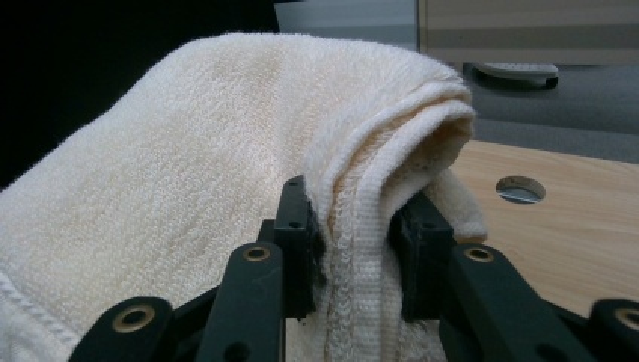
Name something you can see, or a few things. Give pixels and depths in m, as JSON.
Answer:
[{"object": "towel", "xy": [226, 142], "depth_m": 0.107}]

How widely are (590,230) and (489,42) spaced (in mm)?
1140

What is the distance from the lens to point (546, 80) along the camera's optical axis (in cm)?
160.5

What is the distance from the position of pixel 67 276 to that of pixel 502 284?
0.103 m

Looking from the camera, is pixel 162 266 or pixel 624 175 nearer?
pixel 162 266

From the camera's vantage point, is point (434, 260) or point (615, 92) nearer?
point (434, 260)

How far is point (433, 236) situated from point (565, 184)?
0.387 metres

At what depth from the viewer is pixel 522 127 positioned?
1.406 m

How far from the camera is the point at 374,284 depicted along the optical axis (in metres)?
0.071

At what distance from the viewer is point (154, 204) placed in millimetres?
96

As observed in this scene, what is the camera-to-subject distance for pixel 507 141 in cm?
135.8

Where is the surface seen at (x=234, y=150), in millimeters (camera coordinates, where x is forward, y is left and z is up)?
(105, 27, 10)

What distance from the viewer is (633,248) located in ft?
0.957

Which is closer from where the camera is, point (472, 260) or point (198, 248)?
point (472, 260)

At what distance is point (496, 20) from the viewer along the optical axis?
1.168 metres

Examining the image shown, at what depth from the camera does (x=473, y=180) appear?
40.1cm

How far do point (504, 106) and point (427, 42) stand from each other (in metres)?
0.538

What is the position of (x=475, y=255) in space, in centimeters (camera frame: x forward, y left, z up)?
(6.9, -3.3, -1.6)
